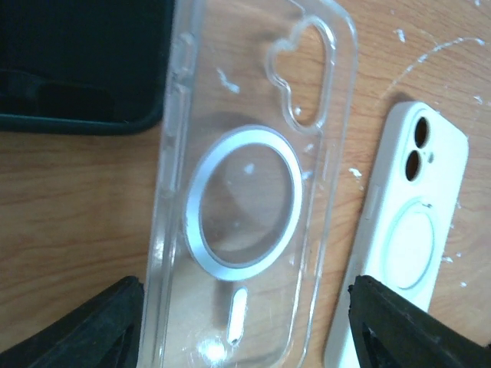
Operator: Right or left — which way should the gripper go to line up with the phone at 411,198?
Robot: right
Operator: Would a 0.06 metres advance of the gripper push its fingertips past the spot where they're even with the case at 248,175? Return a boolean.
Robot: true
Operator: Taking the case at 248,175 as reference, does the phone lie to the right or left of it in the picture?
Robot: right
